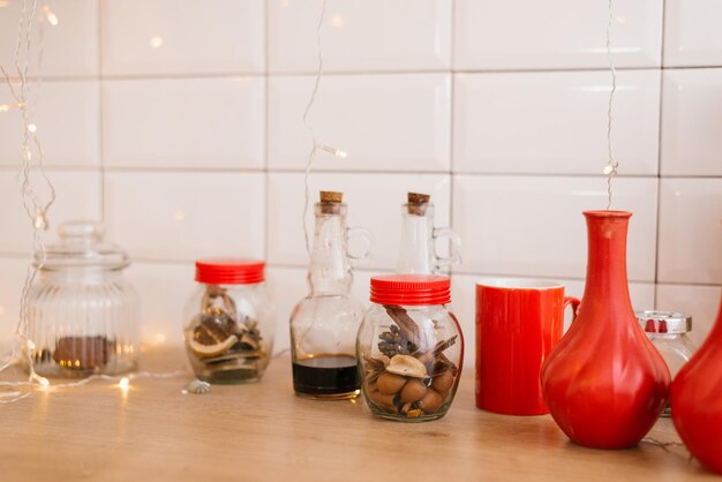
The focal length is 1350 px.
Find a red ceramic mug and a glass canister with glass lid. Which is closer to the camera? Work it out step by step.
Red ceramic mug: at (516, 341), depth ≈ 109.2 cm
Glass canister with glass lid: at (82, 307), depth ≈ 123.6 cm
Comparison: 109.2 < 123.6
Closer to the camera: red ceramic mug
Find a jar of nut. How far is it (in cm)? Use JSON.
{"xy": [410, 348], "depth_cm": 105.4}
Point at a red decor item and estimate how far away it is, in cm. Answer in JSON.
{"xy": [606, 352], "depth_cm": 100.3}
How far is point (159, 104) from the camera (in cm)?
134.3
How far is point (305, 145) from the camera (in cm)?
130.2
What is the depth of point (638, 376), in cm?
99.5
